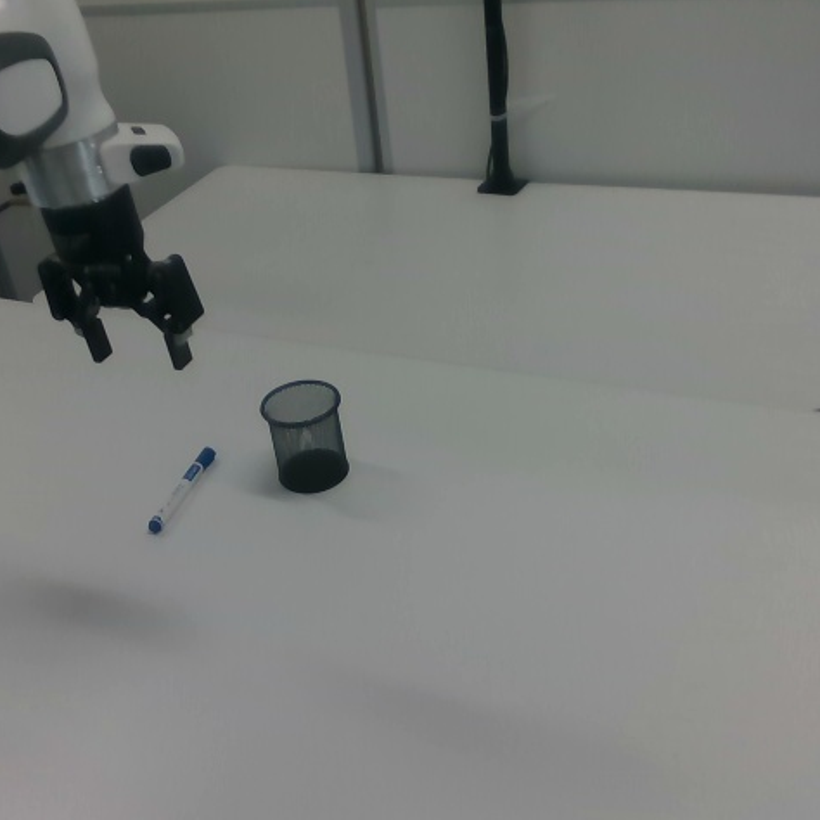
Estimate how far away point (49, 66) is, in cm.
75.7
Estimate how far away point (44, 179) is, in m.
0.825
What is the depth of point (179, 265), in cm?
88.6
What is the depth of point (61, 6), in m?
0.780
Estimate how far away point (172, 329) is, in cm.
90.4
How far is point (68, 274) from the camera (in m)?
0.932
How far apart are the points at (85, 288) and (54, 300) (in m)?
0.054
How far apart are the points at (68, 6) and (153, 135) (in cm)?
11.5
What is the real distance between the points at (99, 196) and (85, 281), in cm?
8.6
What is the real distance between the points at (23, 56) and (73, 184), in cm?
11.5
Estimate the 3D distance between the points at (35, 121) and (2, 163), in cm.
3.8
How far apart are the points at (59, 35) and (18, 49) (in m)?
0.051
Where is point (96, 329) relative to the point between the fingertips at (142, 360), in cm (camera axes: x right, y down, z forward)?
-4.4, -2.9, 0.5
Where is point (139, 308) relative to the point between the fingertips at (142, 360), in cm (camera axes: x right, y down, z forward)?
0.9, -4.2, -6.2
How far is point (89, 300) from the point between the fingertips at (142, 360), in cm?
7.6
